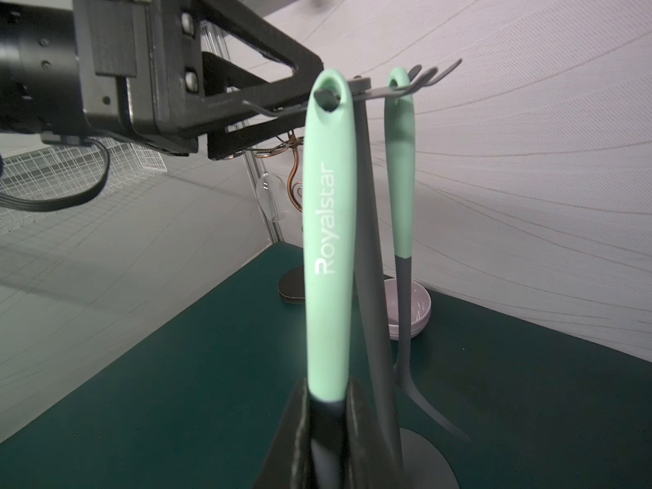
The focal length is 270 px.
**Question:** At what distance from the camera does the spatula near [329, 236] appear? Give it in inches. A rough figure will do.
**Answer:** 3 in

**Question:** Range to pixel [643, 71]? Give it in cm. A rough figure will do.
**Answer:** 30 cm

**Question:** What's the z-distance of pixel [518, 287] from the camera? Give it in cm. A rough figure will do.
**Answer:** 49 cm

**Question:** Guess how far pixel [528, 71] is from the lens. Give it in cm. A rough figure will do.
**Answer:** 36 cm

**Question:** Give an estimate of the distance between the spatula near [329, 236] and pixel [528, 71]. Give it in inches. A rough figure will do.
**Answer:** 17 in

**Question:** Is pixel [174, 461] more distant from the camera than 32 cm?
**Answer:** yes

